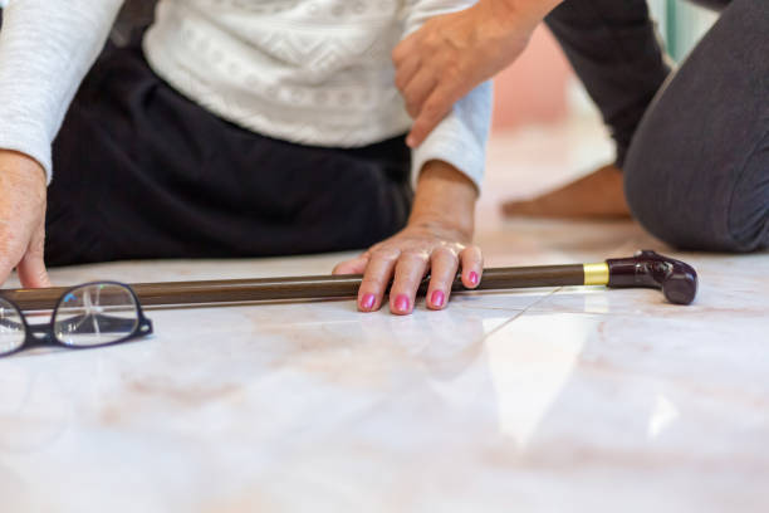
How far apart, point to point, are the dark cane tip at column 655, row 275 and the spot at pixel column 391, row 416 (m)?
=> 0.40
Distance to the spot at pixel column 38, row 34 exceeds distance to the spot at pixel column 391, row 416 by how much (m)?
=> 0.33
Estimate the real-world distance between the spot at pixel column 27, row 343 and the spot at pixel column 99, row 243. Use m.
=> 0.44
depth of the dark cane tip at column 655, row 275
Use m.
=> 1.22
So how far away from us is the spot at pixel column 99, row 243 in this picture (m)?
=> 1.50
